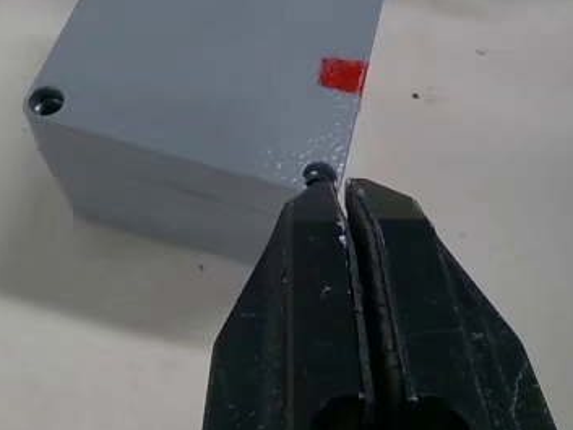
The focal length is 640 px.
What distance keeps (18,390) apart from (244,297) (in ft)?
0.388

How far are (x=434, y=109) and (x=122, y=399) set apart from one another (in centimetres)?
13.2

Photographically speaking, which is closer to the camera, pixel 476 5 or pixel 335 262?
pixel 335 262

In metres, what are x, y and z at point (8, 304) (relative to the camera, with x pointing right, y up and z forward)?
(-0.075, -0.024, 0.175)

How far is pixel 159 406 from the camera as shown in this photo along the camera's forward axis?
169mm

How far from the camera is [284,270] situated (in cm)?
7.4

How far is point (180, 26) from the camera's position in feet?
0.490

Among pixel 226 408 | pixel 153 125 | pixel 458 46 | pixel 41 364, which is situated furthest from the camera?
pixel 458 46

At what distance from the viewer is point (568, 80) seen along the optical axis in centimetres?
22.7

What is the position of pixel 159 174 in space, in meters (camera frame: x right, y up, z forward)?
(-0.029, 0.009, 0.147)

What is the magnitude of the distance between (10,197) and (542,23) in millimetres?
197

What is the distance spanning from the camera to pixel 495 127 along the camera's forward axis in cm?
21.5

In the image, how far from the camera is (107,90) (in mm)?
140

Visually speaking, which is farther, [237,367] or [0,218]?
[0,218]

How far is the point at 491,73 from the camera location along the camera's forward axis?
224 millimetres

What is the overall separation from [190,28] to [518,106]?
0.411ft

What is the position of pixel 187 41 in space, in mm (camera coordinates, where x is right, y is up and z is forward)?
(-23, 41, 148)

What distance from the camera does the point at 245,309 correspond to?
0.072 m

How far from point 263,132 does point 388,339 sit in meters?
0.085

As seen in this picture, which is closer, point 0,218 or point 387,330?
point 387,330

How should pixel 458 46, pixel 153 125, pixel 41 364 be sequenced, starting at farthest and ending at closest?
pixel 458 46
pixel 41 364
pixel 153 125

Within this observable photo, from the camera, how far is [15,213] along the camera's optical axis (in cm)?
18.5

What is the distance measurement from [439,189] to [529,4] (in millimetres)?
94
